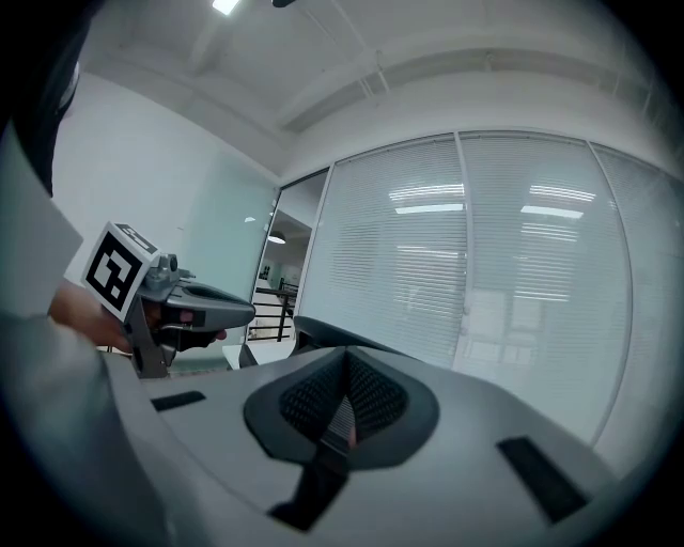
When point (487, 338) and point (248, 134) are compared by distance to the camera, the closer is point (487, 338).
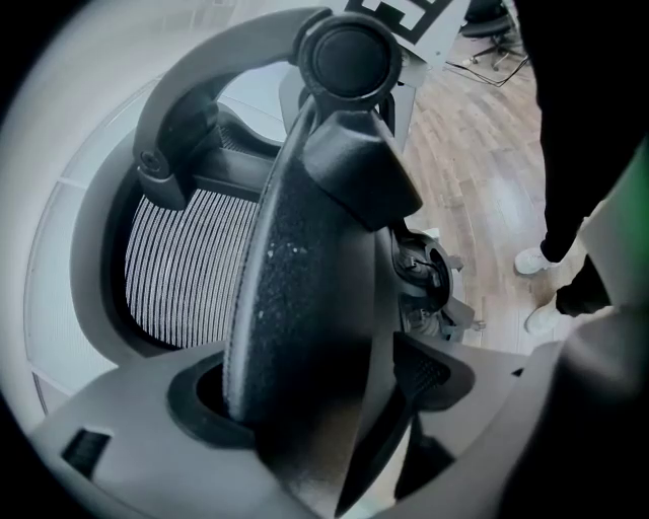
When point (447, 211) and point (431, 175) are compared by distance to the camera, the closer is point (447, 211).
